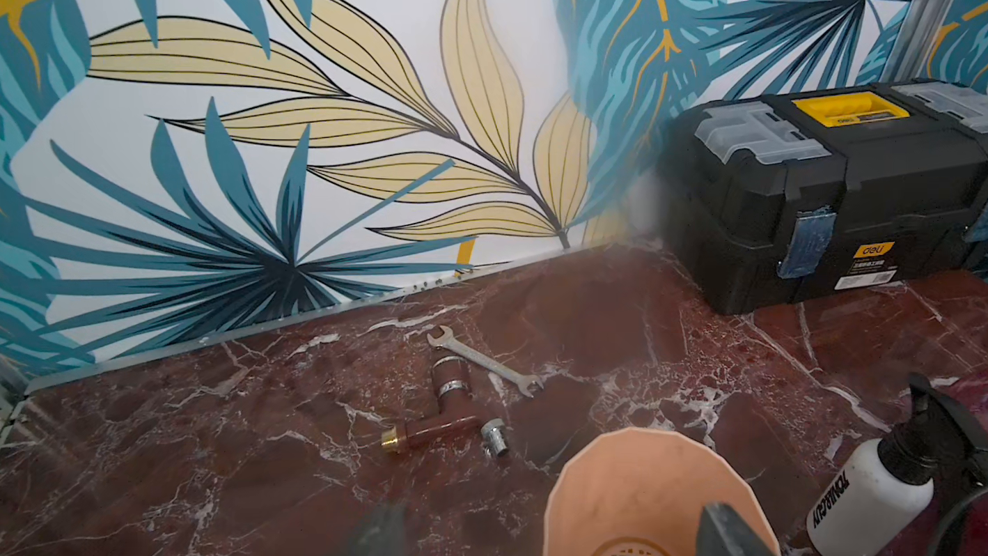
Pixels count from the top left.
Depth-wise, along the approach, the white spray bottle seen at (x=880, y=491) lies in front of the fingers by 154 mm.
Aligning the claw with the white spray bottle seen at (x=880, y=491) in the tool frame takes 227 mm right and 188 mm down.
